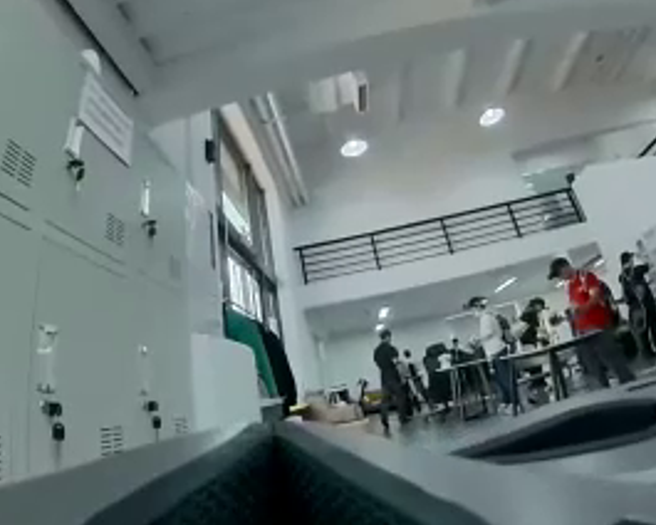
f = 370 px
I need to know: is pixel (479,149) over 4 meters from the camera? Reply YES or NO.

YES.

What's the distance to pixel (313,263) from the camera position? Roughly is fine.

~6.8 meters.

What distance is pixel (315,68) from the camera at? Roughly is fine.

~1.8 meters.

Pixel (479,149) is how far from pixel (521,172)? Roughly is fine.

~1.0 meters.

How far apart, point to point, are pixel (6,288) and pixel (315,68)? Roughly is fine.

~1.8 meters.

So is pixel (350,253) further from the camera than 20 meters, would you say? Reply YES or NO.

NO.

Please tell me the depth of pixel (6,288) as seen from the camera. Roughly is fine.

~0.4 meters.

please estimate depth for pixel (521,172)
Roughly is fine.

~7.0 meters.

